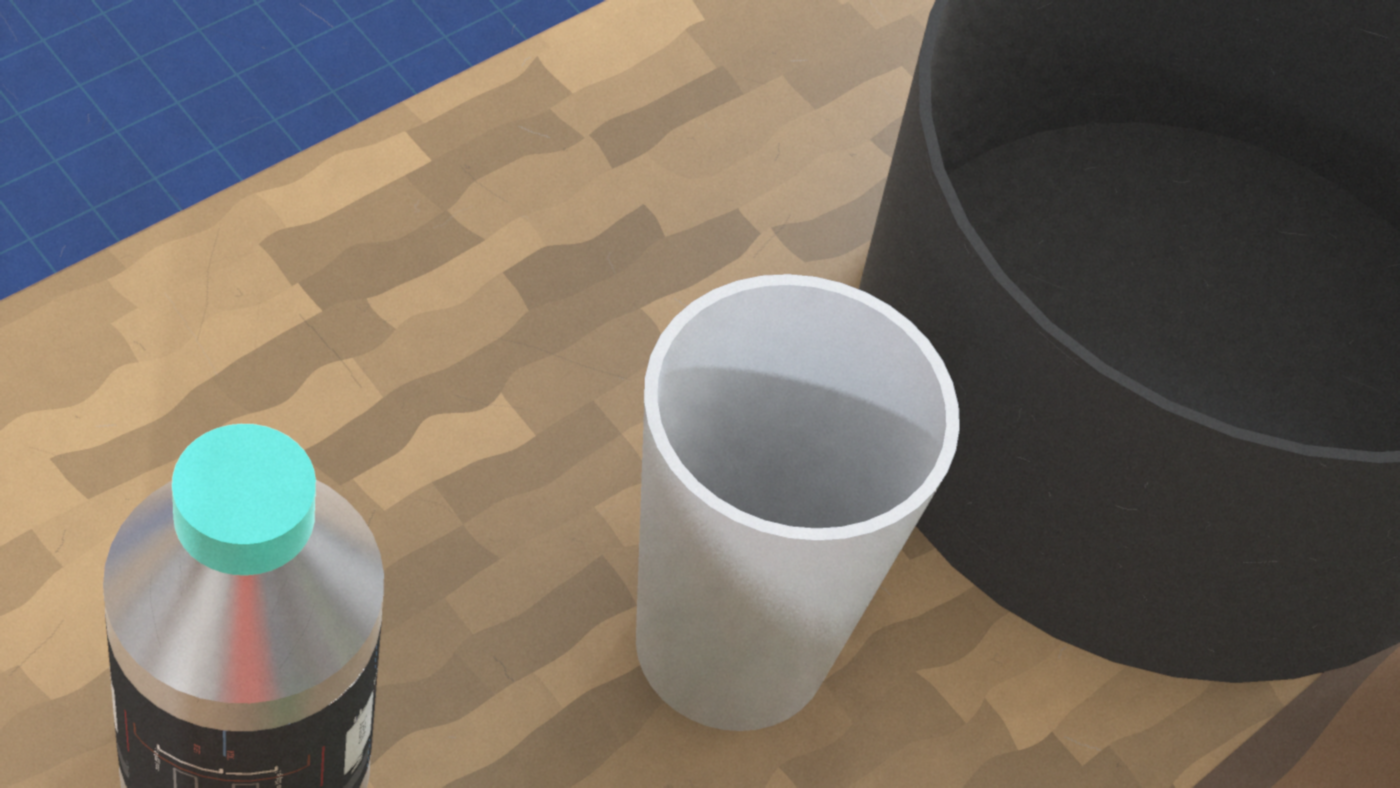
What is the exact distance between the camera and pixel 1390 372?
81.1cm

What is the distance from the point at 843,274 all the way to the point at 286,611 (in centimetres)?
26.0

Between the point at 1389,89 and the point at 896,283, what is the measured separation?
0.595 feet

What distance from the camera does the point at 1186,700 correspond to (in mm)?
745

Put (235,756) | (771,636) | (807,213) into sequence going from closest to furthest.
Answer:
(235,756), (771,636), (807,213)

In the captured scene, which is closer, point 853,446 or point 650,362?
point 650,362

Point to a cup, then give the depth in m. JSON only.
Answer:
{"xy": [787, 449], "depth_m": 0.708}

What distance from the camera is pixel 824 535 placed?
2.045 feet

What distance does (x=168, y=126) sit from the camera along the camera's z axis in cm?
192.2

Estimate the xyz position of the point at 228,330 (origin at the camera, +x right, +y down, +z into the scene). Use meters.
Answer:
(-0.130, -0.018, 0.771)

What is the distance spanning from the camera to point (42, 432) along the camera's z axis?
745 millimetres

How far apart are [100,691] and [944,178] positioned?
0.248 m

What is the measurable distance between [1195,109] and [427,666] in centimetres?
29.9

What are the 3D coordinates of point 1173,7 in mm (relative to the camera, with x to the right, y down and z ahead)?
(138, -112, 811)

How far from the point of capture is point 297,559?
599mm

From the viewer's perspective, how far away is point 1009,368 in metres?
0.684

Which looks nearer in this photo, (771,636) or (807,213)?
(771,636)

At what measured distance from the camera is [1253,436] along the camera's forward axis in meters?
0.653
